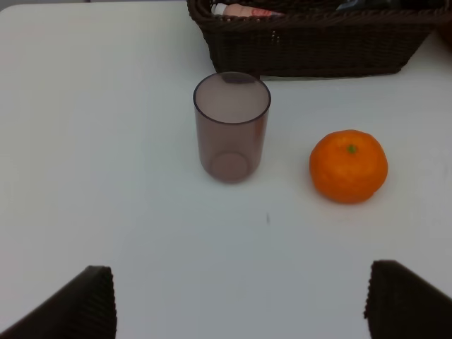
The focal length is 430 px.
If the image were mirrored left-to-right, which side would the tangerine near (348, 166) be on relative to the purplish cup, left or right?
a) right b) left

b

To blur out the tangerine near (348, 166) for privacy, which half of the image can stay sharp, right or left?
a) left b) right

a

